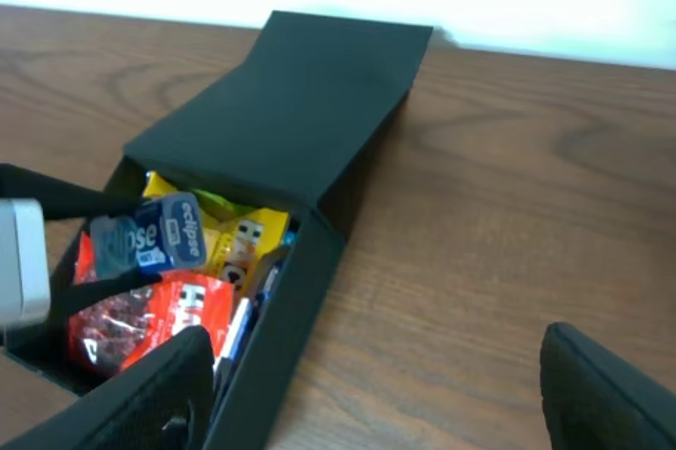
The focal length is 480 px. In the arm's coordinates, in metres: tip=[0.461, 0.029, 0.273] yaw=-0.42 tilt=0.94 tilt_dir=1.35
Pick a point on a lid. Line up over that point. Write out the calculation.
Lid: at (274, 129)
Where the gripper would land: (474, 417)
Error right in the image ≈ -0.150 m
Error up in the image ≈ 0.230 m
Image right, in the arm's axes = (cos(yaw), sin(yaw)) = (cos(-0.42), sin(-0.42)) = (0.913, -0.408)
Image up, in the arm's axes = (-sin(yaw), cos(yaw)) = (0.408, 0.913)
Move = error right * image right + error up * image up = -0.150 * (0.913, -0.408) + 0.230 * (0.408, 0.913) = (-0.043, 0.271) m
Target = tip + move = (0.461, 0.029) + (-0.043, 0.271) = (0.418, 0.300) m
Length of the move = sqrt((-0.043)^2 + 0.271^2) = 0.274 m
Lined up to begin with (within 0.02 m)? 0.274 >= 0.02, so no
